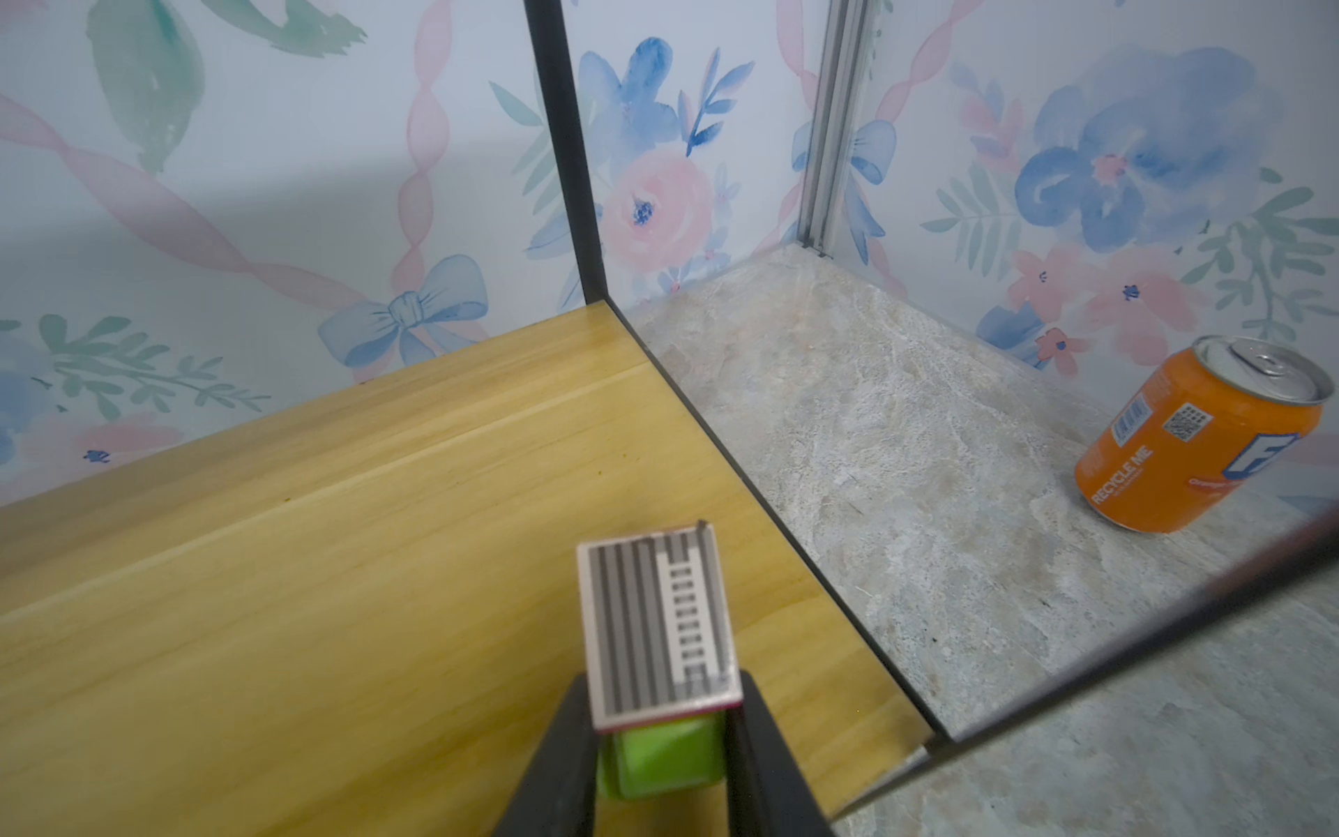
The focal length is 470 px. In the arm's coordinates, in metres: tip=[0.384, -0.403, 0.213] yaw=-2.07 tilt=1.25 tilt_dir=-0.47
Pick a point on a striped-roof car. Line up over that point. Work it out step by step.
Striped-roof car: at (656, 623)
Where the gripper would land: (655, 699)
Offset right in the picture ≈ 0.002 m
Offset up in the picture ≈ 0.002 m
Picture right, in the arm's axes = (cos(yaw), sin(yaw)) = (cos(-2.07), sin(-2.07)) = (-0.479, -0.878)
Picture up, in the arm's axes = (-sin(yaw), cos(yaw)) = (0.878, -0.479)
Move = offset right × picture right + offset up × picture up = 0.002 × (-0.479, -0.878) + 0.002 × (0.878, -0.479) = (0.001, -0.003) m
New position = tip + move = (0.384, -0.403) + (0.001, -0.003) = (0.385, -0.406) m
Distance to move = √(0.001² + (-0.003)²) = 0.003 m
Lined up before moving (within 0.02 m)? 0.003 < 0.02, so yes
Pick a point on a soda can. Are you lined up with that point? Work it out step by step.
Soda can: at (1204, 434)
Where the gripper would land: (655, 699)
Offset right in the picture ≈ 0.299 m
Offset up in the picture ≈ 0.149 m
Picture right, in the arm's axes = (cos(yaw), sin(yaw)) = (cos(-2.07), sin(-2.07)) = (-0.479, -0.878)
Picture up, in the arm's axes = (-sin(yaw), cos(yaw)) = (0.878, -0.479)
Move = offset right × picture right + offset up × picture up = 0.299 × (-0.479, -0.878) + 0.149 × (0.878, -0.479) = (-0.012, -0.334) m
New position = tip + move = (0.384, -0.403) + (-0.012, -0.334) = (0.372, -0.737) m
Distance to move = √((-0.012)² + (-0.334)²) = 0.334 m
Lined up (within 0.02 m)? 0.334 ≥ 0.02, so no
